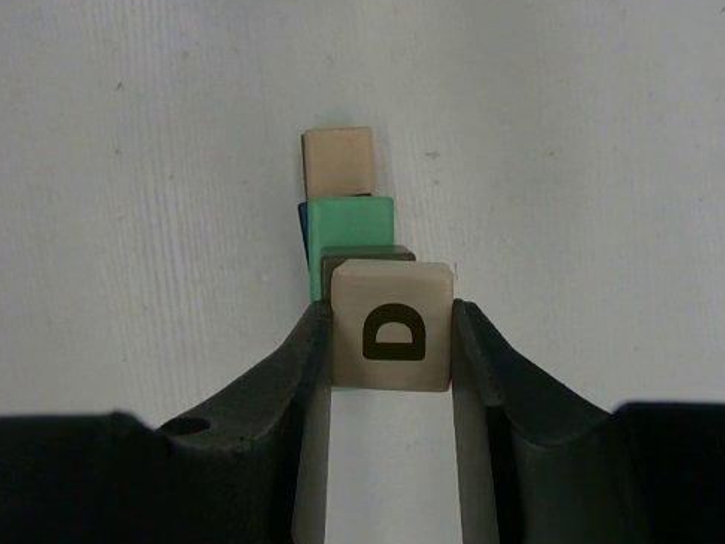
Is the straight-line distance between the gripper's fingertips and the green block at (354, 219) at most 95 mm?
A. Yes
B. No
A. Yes
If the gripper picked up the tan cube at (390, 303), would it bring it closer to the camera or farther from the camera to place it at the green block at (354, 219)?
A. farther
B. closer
A. farther
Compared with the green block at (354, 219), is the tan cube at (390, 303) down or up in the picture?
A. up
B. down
B. down
